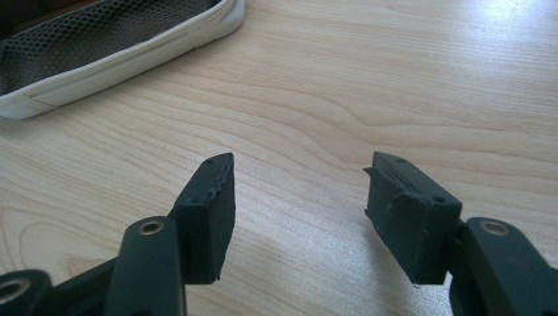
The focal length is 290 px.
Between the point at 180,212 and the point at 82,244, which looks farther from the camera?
the point at 82,244

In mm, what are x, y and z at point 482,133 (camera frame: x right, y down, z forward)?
(94, -11, 131)

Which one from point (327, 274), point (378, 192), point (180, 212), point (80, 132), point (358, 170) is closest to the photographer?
point (180, 212)

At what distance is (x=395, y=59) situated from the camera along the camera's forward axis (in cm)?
17.1

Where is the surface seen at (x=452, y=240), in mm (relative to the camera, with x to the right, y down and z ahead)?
(41, 19, 67)

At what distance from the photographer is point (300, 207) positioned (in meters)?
0.13

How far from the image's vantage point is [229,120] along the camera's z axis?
170 mm

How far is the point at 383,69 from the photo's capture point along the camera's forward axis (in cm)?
16.8

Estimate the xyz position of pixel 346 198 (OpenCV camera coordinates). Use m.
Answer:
(0.030, 0.018, 0.126)

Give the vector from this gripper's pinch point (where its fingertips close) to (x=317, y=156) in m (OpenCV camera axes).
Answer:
(0.011, -0.007, 0.030)

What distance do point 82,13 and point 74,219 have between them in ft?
0.48

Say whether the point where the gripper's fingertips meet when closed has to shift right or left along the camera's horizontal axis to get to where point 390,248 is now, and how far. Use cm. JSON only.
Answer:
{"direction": "right", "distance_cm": 2.4}

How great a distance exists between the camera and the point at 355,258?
0.364 feet

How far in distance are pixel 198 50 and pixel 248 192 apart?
0.459ft

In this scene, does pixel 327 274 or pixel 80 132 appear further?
pixel 80 132

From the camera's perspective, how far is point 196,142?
6.49 inches

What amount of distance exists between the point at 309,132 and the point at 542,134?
103mm

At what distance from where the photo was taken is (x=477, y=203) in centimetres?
11.3

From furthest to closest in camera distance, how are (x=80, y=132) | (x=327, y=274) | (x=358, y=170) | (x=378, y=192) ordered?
(x=80, y=132), (x=358, y=170), (x=327, y=274), (x=378, y=192)

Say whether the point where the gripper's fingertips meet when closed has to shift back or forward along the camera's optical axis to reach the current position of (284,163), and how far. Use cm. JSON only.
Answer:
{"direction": "forward", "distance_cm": 3.1}

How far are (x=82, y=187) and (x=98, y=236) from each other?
0.04m

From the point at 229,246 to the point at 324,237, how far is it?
4.1 cm

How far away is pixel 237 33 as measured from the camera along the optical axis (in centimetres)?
22.6

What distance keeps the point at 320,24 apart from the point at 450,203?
0.590ft

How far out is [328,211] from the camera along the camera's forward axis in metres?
0.12

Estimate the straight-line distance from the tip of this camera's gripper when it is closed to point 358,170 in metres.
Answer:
0.04

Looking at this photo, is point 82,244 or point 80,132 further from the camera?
point 80,132
